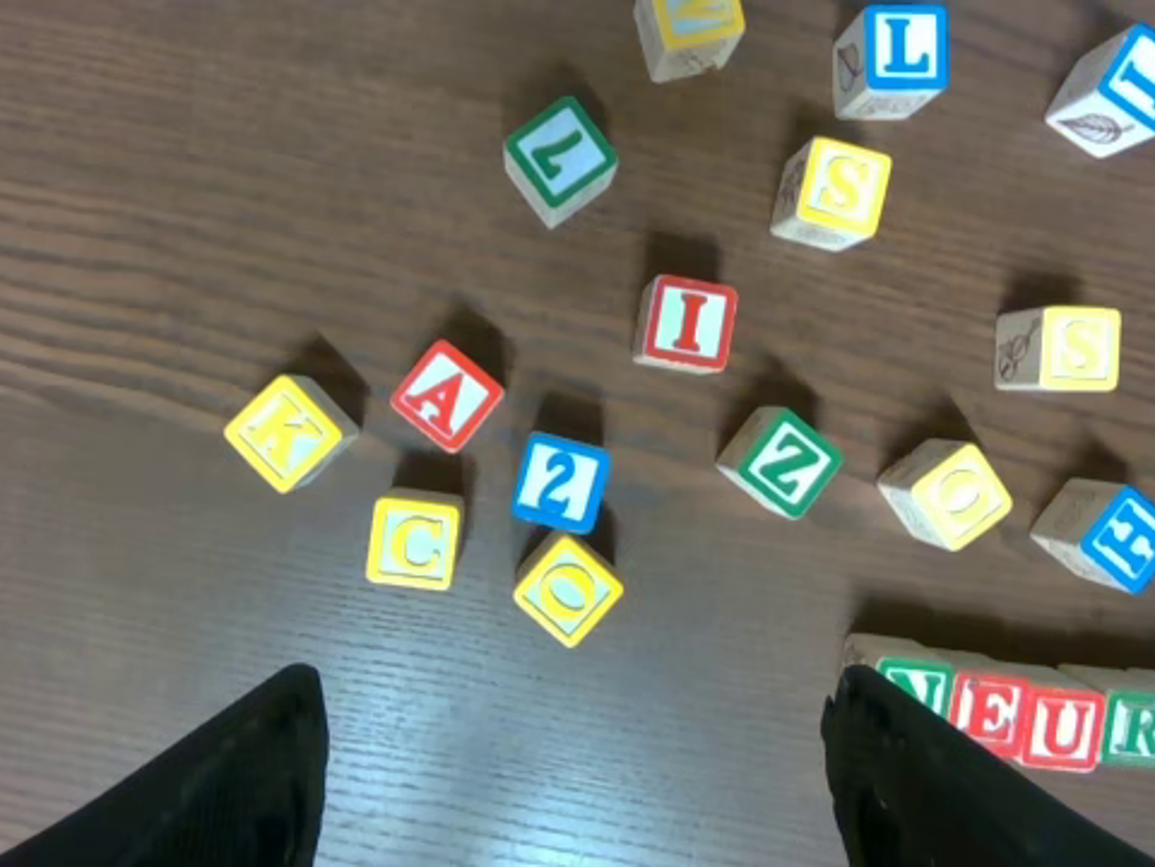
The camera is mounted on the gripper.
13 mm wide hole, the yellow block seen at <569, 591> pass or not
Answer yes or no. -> No.
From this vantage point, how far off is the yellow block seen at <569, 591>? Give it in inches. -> 10.9 in.
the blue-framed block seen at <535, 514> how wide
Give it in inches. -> 1.2 in.
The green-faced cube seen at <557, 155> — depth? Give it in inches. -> 10.7 in.
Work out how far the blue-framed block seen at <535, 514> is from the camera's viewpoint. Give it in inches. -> 10.8 in.
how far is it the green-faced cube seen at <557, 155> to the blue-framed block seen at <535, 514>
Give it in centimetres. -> 12.5 cm.
